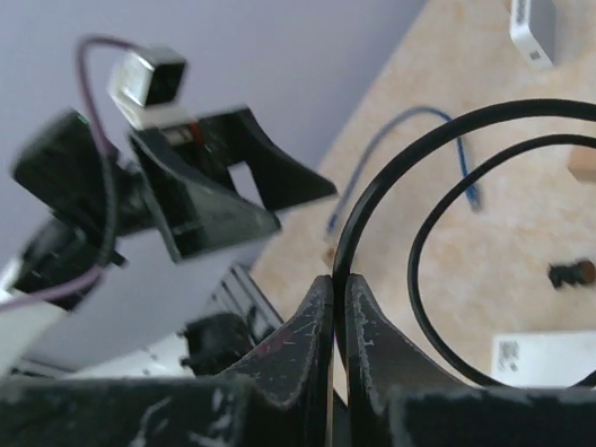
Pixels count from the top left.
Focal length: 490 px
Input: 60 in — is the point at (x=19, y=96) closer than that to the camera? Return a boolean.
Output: true
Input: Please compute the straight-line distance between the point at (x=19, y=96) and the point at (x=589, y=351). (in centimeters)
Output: 73.9 cm
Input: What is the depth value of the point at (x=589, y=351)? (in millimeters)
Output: 359 mm
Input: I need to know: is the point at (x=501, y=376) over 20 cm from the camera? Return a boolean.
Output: true
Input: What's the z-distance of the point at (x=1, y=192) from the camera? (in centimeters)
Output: 72.7 cm
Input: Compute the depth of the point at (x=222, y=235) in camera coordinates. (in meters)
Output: 0.355 m
